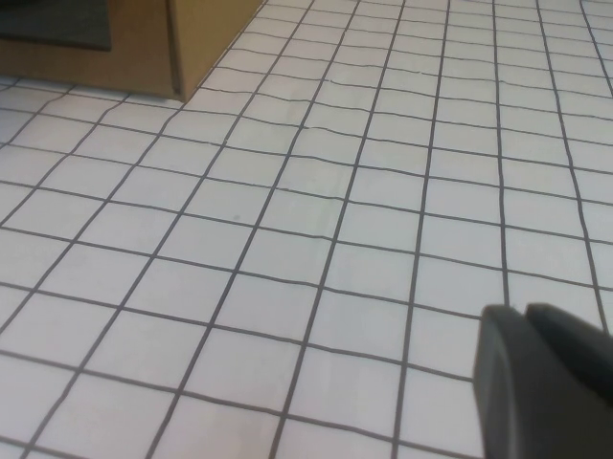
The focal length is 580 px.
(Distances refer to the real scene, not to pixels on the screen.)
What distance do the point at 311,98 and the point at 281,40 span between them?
118mm

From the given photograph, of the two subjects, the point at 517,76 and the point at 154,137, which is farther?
the point at 517,76

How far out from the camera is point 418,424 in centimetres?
25.0

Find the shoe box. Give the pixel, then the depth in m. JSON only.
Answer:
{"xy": [206, 39], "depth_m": 0.473}

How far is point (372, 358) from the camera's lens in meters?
0.28

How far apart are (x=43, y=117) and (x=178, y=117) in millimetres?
98

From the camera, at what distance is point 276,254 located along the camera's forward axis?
327 mm

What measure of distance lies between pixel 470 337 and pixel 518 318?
191mm

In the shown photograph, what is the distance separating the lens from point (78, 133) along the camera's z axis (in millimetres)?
417

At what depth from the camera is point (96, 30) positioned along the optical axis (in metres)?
0.43

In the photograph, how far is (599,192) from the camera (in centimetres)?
37.9

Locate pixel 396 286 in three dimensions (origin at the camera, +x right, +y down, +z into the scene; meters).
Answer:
(0.052, 0.027, 0.311)

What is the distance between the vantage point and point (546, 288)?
31.3 cm

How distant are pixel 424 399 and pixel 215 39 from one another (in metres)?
0.36

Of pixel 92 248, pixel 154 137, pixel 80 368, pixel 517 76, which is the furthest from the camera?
pixel 517 76

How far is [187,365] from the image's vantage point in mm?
270

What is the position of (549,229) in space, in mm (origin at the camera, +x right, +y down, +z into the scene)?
(151, -4, 351)
